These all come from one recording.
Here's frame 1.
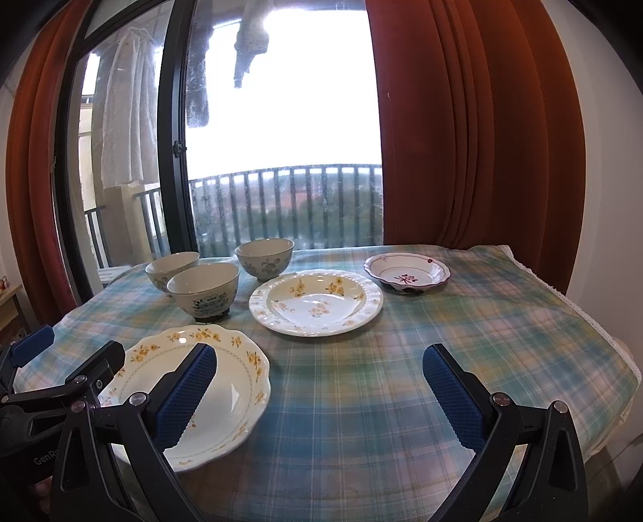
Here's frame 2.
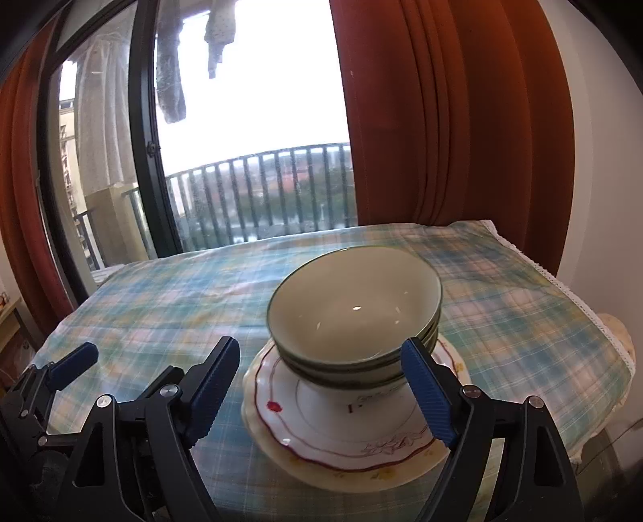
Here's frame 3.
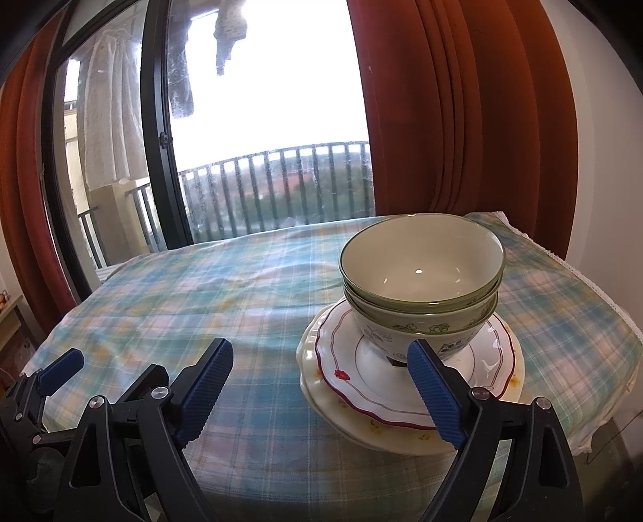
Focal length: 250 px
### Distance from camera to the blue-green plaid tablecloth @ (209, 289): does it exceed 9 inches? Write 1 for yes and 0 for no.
1

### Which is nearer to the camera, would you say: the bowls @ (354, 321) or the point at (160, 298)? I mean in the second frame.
The bowls @ (354, 321).

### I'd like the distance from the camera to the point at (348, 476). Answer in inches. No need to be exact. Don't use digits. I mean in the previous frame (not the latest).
Five inches.

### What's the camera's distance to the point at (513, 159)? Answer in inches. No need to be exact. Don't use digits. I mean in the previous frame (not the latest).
Seventeen inches.

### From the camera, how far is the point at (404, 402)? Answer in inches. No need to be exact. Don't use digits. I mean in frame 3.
Six inches.

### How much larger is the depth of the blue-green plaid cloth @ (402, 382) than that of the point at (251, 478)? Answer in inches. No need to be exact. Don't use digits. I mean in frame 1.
Four inches.

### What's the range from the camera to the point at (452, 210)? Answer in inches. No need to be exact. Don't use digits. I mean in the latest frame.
Twenty-three inches.

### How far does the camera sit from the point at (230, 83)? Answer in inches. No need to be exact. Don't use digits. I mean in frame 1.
Twenty-three inches.

